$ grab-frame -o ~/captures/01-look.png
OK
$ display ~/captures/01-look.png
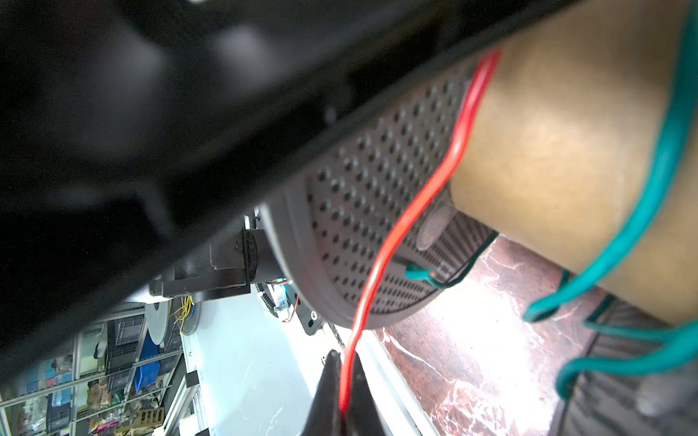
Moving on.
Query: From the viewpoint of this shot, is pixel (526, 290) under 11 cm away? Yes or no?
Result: no
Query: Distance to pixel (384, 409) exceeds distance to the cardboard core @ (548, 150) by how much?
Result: 17.1 cm
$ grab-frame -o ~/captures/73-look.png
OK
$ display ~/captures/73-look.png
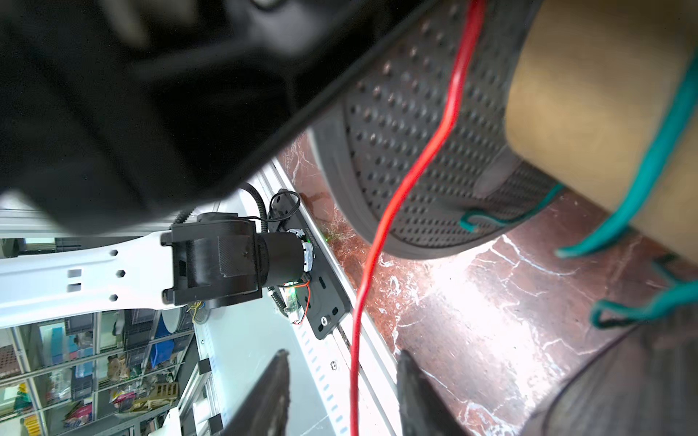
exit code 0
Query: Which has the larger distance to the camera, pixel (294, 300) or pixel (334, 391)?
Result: pixel (294, 300)
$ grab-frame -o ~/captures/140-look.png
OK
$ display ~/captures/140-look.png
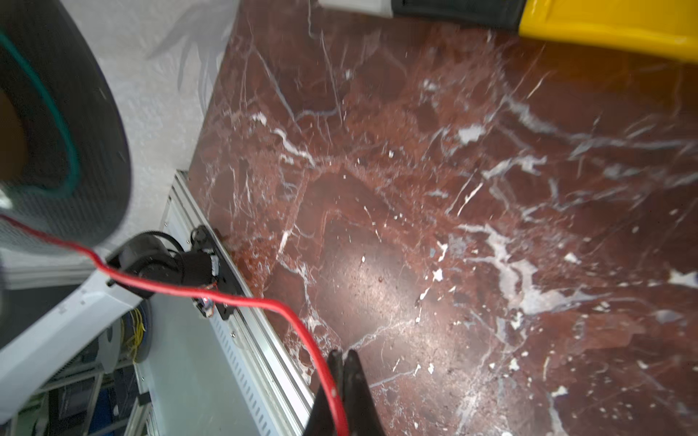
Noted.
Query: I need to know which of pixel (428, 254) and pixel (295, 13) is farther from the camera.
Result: pixel (295, 13)
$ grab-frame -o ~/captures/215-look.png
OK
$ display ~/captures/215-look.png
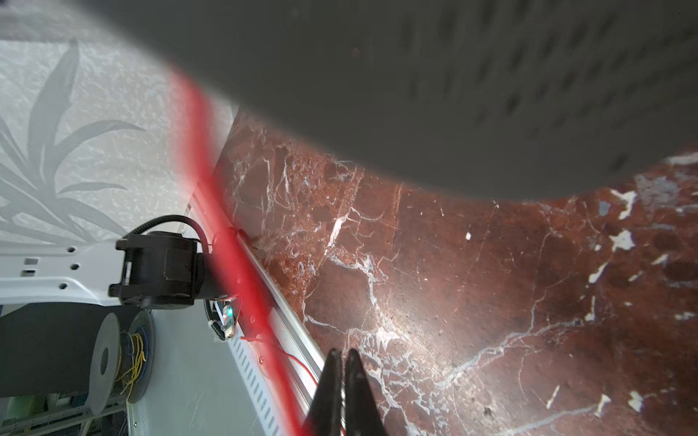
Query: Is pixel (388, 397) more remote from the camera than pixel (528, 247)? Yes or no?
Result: yes
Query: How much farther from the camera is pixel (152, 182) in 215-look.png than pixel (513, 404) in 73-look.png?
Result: 38.0 cm
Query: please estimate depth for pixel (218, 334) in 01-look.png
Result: 50.5 cm
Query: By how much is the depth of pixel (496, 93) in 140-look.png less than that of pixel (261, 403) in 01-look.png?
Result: 16.8 cm
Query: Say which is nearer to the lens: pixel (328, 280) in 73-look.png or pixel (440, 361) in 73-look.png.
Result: pixel (440, 361) in 73-look.png
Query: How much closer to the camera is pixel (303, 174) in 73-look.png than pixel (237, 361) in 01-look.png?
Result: 9.3 cm
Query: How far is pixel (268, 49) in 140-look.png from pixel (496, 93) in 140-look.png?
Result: 37.9 cm
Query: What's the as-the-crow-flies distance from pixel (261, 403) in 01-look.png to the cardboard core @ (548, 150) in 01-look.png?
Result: 45.9 cm
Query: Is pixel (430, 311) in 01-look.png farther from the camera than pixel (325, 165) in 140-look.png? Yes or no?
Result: no
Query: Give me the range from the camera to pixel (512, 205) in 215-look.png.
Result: 18.3 cm
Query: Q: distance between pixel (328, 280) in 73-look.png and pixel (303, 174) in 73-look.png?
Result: 14.6 cm
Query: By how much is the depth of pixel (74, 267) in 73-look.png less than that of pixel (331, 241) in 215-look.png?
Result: 9.6 cm
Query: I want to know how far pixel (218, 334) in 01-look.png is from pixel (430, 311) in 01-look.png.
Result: 46.5 cm
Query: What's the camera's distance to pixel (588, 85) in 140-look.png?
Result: 17.7 cm
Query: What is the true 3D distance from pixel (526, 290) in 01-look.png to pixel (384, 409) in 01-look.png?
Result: 16.5 cm
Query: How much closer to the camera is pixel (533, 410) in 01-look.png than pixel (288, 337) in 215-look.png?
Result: 15.0 cm
